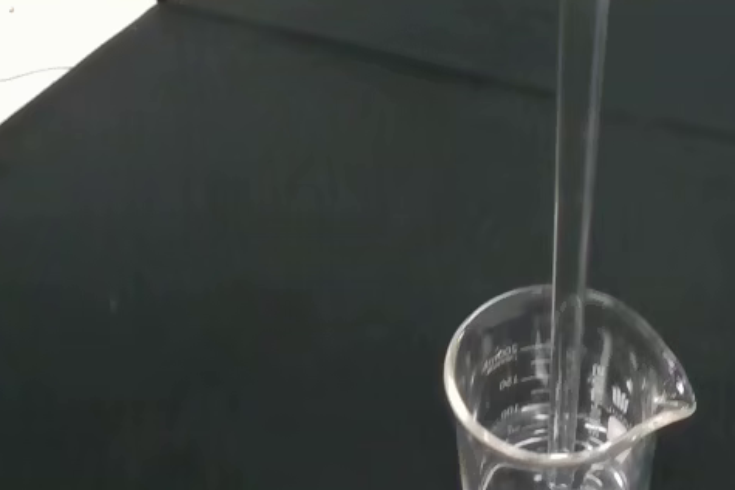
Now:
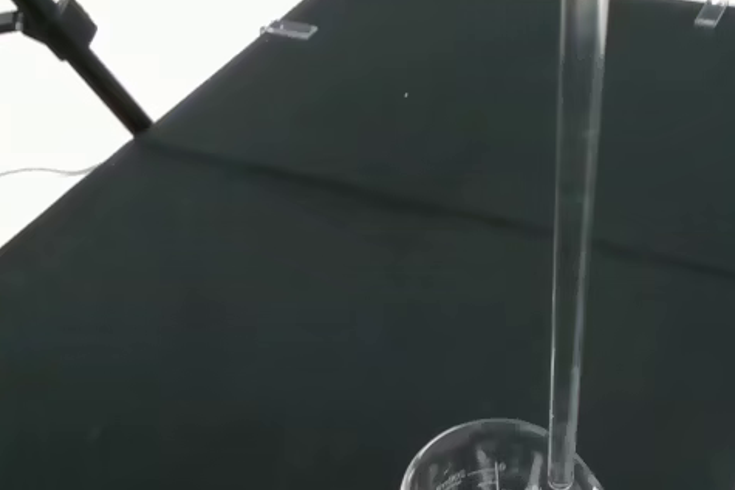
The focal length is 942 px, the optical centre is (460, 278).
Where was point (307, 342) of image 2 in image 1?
[340, 217]
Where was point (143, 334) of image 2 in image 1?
[163, 204]
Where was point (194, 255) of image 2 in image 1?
[219, 124]
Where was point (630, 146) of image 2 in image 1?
[701, 16]
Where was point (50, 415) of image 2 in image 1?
[63, 284]
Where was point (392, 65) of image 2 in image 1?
out of view
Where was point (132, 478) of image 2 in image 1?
[150, 352]
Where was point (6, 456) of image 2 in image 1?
[16, 326]
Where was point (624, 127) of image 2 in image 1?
out of view
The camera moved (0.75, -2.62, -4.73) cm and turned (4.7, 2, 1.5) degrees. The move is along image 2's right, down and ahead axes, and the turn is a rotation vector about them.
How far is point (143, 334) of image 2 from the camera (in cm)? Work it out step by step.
In image 1: (163, 204)
Lens distortion: small
Without the rotation = (163, 204) rotated by (-4.7, -2, -1.5) degrees = (126, 289)
Disparity in y = 289 - 334 = -45 px
Pixels from centre = 289 - 278 = 11 px
Depth = (focal length × move down - pixels from centre × move ahead) / disparity = (942 × (-2.62) - 11 × (-4.73)) / (-45) = (-2468.04 - (-52.03)) / (-45) = -2416.01 / (-45) = 53.7 cm
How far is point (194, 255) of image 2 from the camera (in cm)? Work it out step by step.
In image 1: (219, 124)
Lens distortion: small
Without the rotation = (219, 124) rotated by (-4.7, -2, -1.5) degrees = (183, 208)
Disparity in y = 208 - 255 = -47 px
Pixels from centre = 208 - 278 = -70 px
Depth = (focal length × move down - pixels from centre × move ahead) / disparity = (942 × (-2.62) - (-70) × (-4.73)) / (-47) = (-2468.04 - 331.1) / (-47) = -2799.14 / (-47) = 59.6 cm
